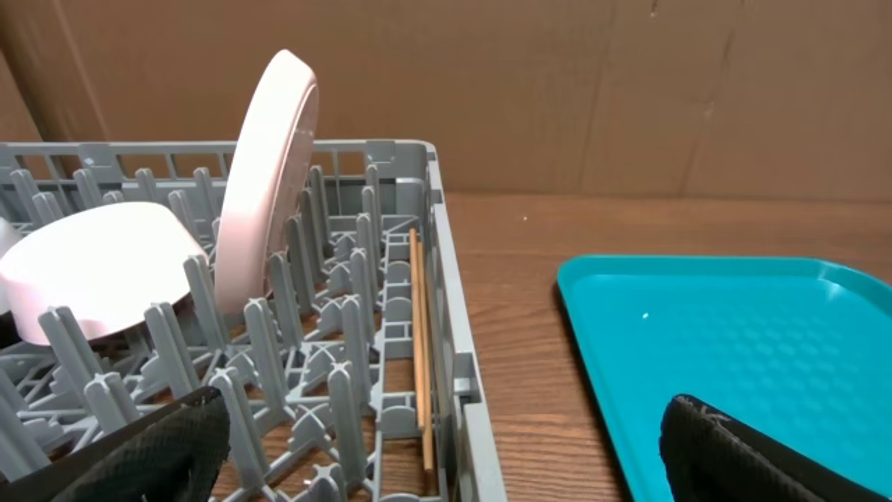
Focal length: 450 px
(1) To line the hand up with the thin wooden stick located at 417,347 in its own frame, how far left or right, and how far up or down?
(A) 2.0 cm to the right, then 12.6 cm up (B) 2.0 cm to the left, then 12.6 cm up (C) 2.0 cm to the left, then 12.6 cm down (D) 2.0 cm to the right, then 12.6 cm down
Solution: C
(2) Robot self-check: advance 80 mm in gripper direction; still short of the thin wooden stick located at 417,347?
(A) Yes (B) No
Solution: A
